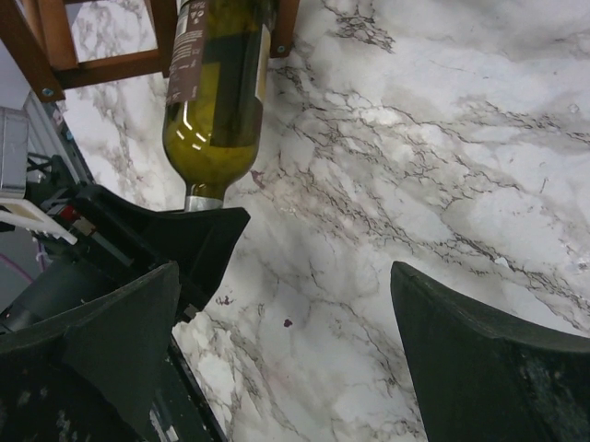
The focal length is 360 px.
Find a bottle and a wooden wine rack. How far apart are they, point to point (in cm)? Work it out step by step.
Bottle: pixel (222, 43), depth ≈ 25.7 cm
Wooden wine rack: pixel (50, 69), depth ≈ 29.5 cm
Difference in the image plane ≈ 15.1 cm
Depth difference = 29.5 - 25.7 = 3.8 cm
Total distance = √(difference in the image plane² + depth difference²) = √(15.1² + 3.8²) = 15.6 cm
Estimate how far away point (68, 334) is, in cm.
8.0
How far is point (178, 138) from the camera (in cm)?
25.4
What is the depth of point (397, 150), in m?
0.295
